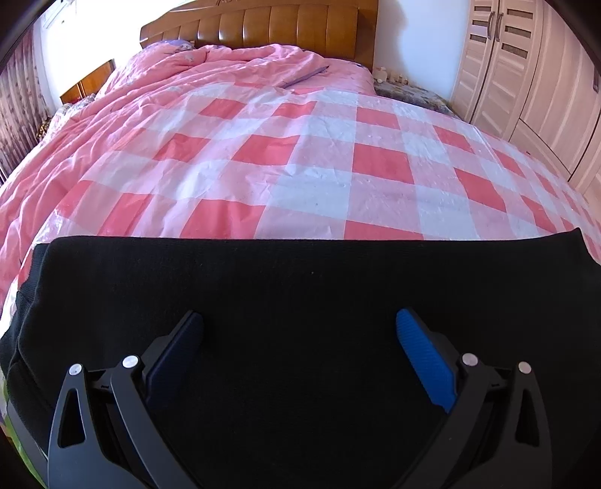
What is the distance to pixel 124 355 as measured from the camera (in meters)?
0.089

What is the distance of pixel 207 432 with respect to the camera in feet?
0.242

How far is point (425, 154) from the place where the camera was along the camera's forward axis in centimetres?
20.9

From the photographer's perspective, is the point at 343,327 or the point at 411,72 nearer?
the point at 343,327

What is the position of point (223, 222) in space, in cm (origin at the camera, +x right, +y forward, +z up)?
(-5.4, 15.8, 1.8)

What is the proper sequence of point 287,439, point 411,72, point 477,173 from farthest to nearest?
point 411,72 > point 477,173 > point 287,439

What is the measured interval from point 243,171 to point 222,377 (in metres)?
0.163

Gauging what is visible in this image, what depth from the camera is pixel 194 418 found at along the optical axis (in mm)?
77

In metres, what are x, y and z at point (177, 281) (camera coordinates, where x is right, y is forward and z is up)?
(-0.063, 0.106, -0.017)

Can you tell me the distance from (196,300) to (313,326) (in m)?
0.057

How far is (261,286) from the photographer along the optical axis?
0.344ft

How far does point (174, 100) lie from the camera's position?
29.3 cm

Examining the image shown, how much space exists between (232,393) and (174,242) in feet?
0.275

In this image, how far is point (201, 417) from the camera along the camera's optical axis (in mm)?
77

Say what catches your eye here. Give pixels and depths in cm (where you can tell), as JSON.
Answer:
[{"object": "crumpled pink quilt", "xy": [210, 71], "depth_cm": 62.4}, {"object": "light wardrobe", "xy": [526, 75]}, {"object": "brown padded headboard", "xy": [262, 26]}]

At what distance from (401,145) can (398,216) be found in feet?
0.377

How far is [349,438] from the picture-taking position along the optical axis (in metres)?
0.074

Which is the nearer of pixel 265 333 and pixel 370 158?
pixel 265 333
